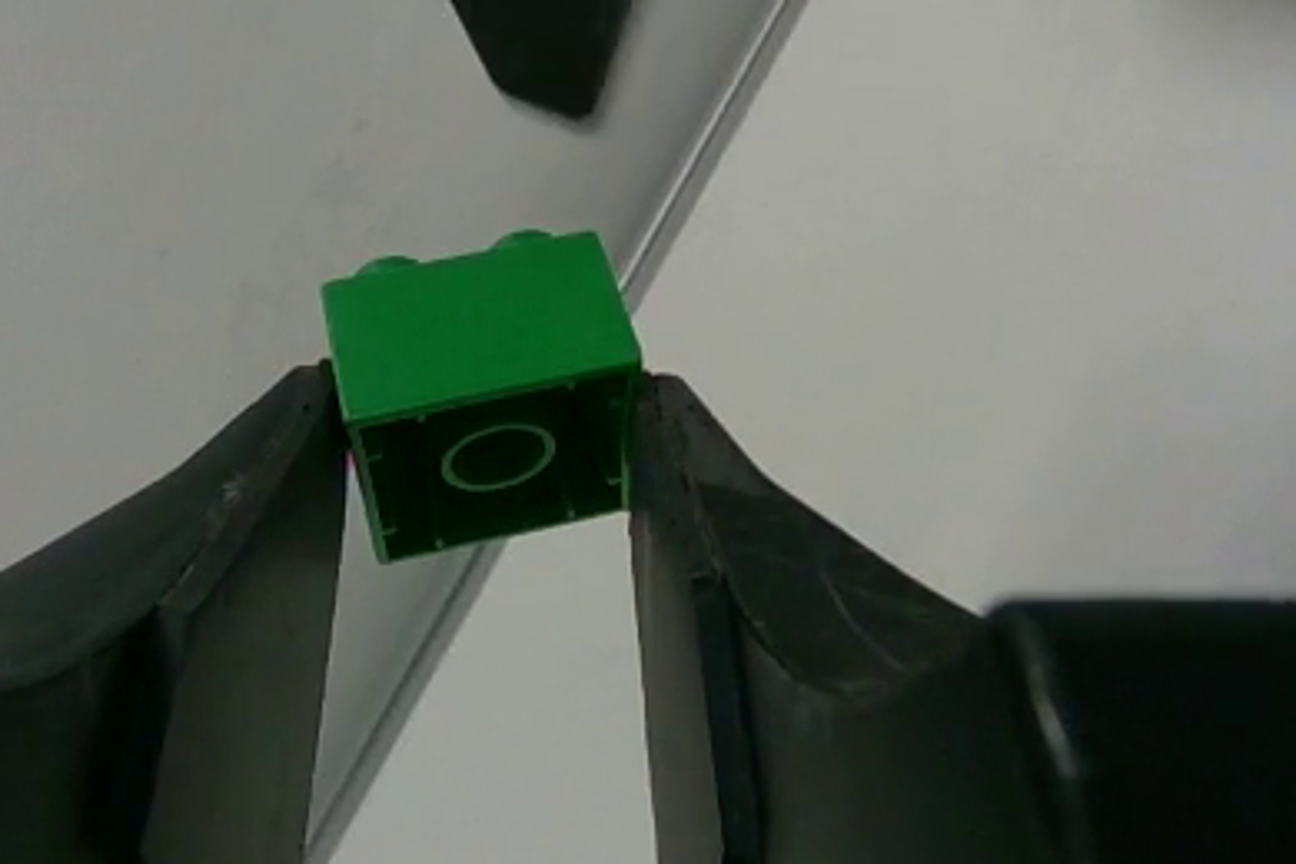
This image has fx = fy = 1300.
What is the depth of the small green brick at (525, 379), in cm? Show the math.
Real size ≈ 3.0 cm
Opposite edges: (347, 420), (638, 354)
Size in pixels = √((638 - 347)² + (420 - 354)²) = 298 px
Distance from the camera = focal length · real size / size in pixels = 1300 · 3.0 / 298 = 13.1 cm
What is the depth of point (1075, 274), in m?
0.405
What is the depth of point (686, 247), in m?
0.568
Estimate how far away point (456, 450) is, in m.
0.140
